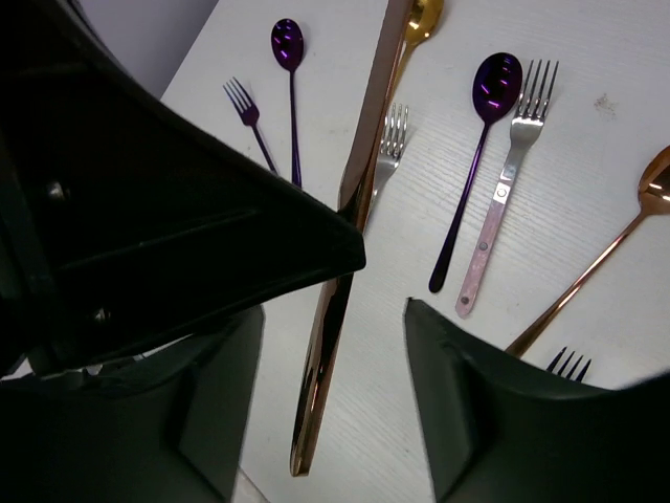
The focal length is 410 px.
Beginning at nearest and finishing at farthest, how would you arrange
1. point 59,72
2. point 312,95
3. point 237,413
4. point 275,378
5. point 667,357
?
point 59,72
point 237,413
point 667,357
point 275,378
point 312,95

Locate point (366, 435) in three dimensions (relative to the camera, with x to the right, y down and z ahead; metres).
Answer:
(0.030, 0.157, 0.348)

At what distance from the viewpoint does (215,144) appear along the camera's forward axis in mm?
100

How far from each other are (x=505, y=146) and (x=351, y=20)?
0.225 m

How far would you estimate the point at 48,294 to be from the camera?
0.083 meters

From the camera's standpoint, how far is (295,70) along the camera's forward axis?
1.516 ft

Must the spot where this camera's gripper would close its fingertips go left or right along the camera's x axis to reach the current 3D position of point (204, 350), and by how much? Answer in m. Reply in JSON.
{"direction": "left", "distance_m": 0.029}

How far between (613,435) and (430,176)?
1.133ft

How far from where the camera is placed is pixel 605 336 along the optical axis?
291 mm

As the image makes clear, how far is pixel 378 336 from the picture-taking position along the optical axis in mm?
361

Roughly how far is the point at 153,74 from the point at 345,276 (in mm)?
553

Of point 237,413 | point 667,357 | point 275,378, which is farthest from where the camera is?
point 275,378

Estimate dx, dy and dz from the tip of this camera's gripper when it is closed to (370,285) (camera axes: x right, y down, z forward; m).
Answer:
(0.035, 0.011, 0.225)

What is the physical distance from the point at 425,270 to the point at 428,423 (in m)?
0.254

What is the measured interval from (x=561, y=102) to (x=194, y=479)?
0.373 m

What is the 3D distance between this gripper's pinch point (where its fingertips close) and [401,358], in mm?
220

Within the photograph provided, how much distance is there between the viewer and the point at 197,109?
1.701 feet

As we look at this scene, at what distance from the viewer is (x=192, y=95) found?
527 millimetres

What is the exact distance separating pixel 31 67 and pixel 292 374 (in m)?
0.346

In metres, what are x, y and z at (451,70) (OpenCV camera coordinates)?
(0.112, -0.167, 0.382)

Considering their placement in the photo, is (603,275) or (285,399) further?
(285,399)

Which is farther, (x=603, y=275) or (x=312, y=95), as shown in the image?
(x=312, y=95)

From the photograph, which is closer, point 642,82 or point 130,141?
point 130,141

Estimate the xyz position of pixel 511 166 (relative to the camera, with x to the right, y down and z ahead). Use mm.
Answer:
(148, -69, 337)

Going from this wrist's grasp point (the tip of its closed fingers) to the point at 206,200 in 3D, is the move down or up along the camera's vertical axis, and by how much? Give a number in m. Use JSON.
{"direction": "up", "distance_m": 0.033}

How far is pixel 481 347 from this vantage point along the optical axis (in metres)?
0.095

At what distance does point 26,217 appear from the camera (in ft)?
0.263
